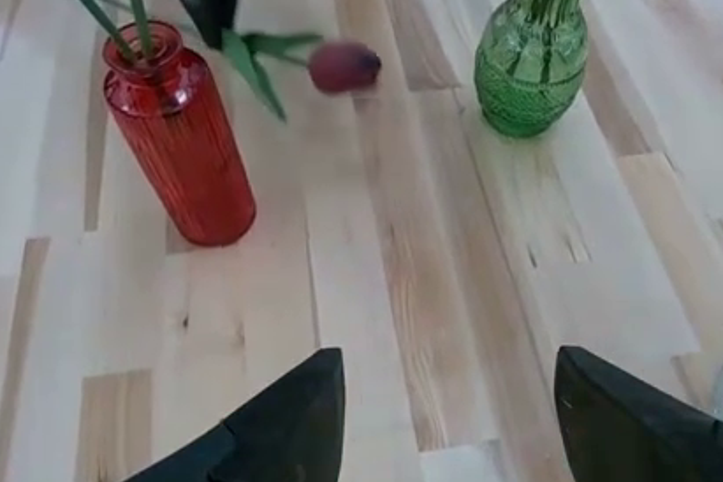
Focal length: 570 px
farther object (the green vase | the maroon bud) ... The maroon bud
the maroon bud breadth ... 5.5 cm
